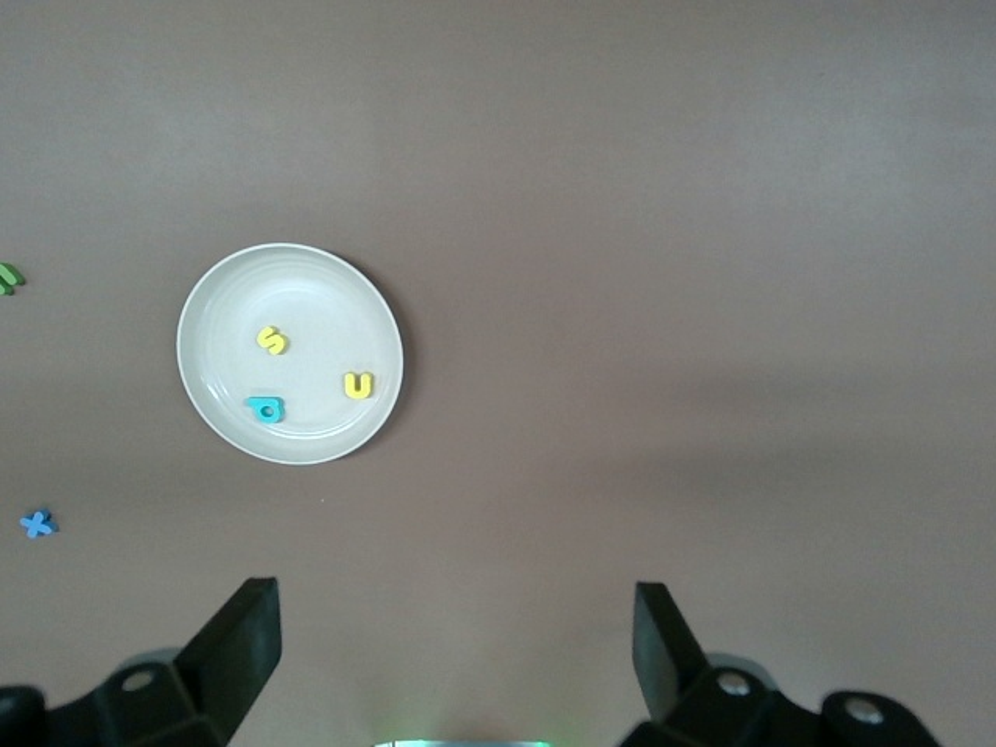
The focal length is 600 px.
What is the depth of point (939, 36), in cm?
49.6
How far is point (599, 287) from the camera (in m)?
0.540
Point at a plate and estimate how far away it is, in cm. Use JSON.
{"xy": [288, 341], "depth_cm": 54.3}
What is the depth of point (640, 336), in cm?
55.0
